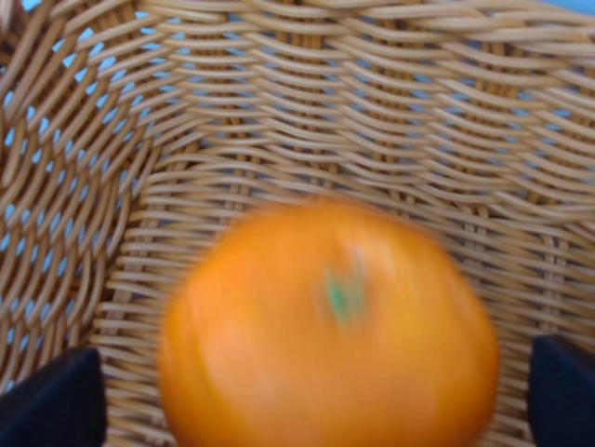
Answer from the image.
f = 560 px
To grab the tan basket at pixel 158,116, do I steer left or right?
Left.
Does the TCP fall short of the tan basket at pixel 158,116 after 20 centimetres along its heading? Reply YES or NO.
NO.
